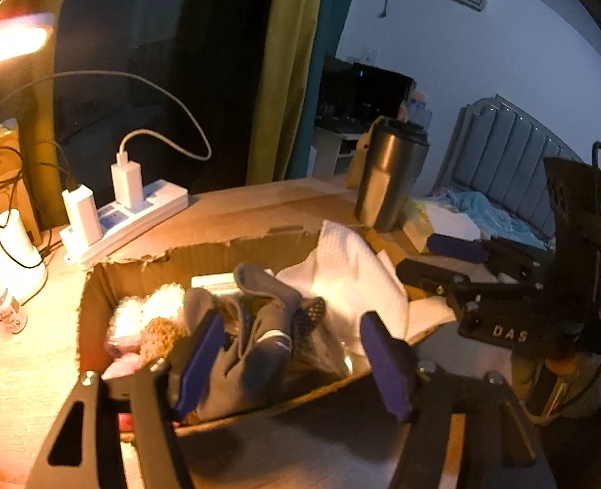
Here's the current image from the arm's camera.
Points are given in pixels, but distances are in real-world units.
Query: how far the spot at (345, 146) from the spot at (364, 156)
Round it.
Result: Approx. 88 cm.
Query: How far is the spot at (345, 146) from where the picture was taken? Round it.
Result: Approx. 116 cm.
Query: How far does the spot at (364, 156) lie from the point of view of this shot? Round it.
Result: Approx. 36 cm.
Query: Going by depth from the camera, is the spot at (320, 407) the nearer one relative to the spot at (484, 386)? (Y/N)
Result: N.
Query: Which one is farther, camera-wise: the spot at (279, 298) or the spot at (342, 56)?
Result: The spot at (342, 56).
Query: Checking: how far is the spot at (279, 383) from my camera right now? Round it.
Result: Approx. 12 cm.
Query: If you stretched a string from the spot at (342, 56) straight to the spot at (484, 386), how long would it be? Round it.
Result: Approx. 219 cm.
